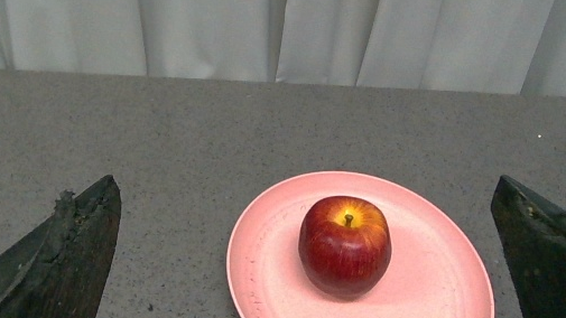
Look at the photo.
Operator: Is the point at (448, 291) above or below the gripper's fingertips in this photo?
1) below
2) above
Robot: 1) below
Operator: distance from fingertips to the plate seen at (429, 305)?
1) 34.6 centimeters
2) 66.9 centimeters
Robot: 1) 34.6 centimeters
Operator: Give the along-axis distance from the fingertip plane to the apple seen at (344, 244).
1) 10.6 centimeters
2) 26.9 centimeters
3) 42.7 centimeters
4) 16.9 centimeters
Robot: 4) 16.9 centimeters
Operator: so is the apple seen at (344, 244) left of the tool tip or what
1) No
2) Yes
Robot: 1) No
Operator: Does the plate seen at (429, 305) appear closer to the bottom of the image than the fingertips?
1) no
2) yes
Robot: 2) yes
